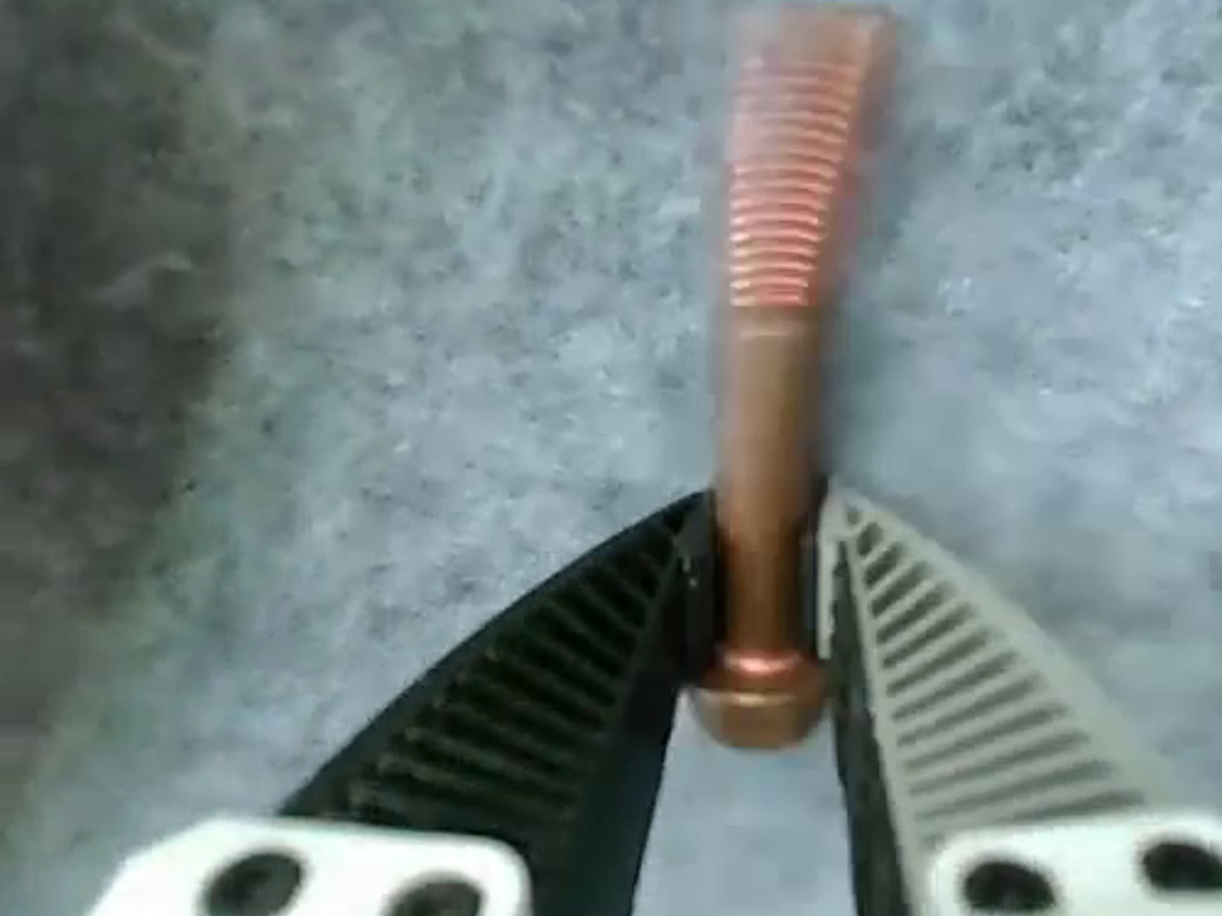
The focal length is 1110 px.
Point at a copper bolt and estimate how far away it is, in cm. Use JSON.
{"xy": [809, 62], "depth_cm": 9.6}
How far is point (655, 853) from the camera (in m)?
0.132
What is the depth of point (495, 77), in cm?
9.8
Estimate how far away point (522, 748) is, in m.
0.088
